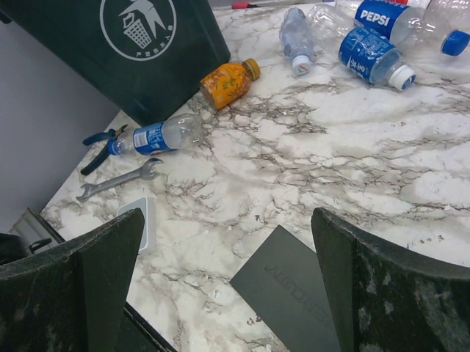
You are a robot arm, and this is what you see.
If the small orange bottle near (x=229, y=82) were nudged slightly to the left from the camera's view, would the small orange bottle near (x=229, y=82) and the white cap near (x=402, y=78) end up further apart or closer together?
further apart
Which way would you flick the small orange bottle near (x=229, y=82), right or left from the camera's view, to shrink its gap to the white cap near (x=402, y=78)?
right
